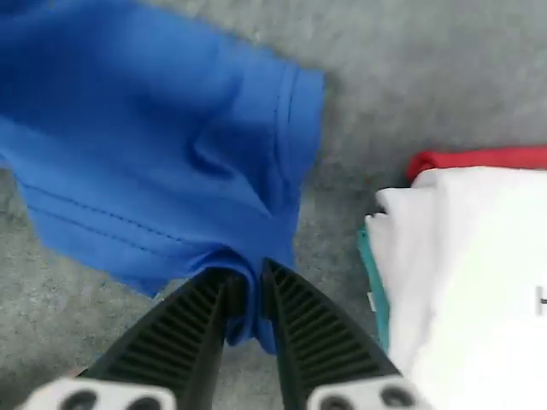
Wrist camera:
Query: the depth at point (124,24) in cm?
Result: Point (124,24) sits about 22.3 cm away.
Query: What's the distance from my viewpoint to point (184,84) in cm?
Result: Roughly 22.7 cm.
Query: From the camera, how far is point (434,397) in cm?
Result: Looks like 21.5 cm.
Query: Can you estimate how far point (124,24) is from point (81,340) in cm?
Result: 20.5 cm or so.
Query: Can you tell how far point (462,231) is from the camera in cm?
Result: Approximately 22.0 cm.
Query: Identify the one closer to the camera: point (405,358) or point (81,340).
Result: Point (405,358) is the nearer one.
